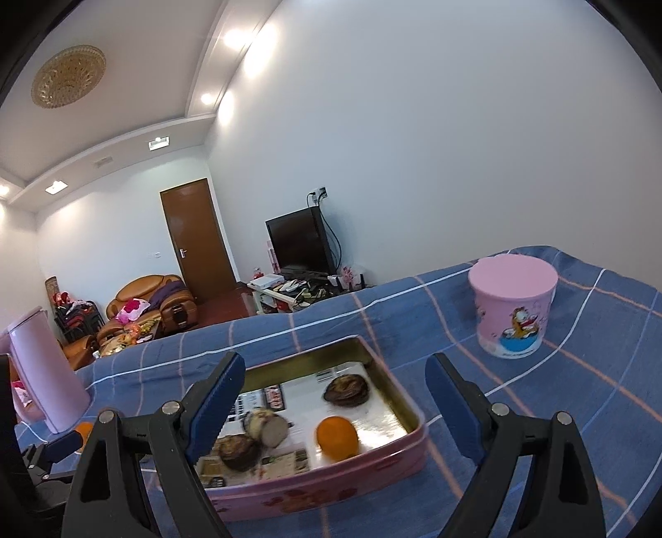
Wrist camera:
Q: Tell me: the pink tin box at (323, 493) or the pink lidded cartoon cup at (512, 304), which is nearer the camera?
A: pink tin box
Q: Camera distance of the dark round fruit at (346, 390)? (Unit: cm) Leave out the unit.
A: 22.5
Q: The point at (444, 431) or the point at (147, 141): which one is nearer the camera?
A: point at (444, 431)
